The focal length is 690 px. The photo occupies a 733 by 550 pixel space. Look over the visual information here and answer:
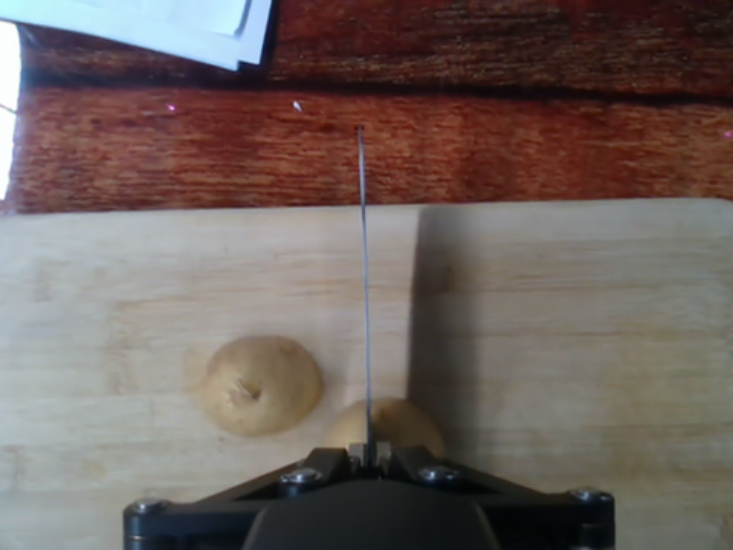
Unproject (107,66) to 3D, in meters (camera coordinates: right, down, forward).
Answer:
(-0.117, -0.095, 0.317)

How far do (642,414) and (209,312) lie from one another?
0.624 ft

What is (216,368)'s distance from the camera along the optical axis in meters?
0.274

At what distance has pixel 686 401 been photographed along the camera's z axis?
295 mm

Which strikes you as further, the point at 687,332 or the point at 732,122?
the point at 732,122

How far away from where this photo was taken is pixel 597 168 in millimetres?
315

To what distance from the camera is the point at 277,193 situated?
0.316 meters

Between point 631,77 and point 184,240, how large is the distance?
0.215m

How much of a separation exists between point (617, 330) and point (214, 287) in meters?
0.174

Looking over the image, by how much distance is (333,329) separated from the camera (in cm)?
29.6

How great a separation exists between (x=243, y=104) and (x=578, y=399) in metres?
0.198

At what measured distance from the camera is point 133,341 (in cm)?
29.6

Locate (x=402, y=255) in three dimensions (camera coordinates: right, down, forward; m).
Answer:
(0.016, -0.008, 0.297)

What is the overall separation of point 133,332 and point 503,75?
0.200m

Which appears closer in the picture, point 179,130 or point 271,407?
point 271,407

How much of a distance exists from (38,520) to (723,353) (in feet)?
0.981

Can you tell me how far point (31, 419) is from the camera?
0.974 feet

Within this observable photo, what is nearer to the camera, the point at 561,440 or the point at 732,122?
the point at 561,440

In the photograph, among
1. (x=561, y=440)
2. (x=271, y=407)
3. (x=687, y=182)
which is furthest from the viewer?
(x=687, y=182)

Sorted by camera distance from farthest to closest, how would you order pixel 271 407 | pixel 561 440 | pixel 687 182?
pixel 687 182 → pixel 561 440 → pixel 271 407

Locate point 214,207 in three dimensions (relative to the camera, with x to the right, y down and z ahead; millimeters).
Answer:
(-69, -31, 315)

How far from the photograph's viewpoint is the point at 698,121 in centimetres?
31.5

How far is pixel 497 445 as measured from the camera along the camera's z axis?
0.967ft
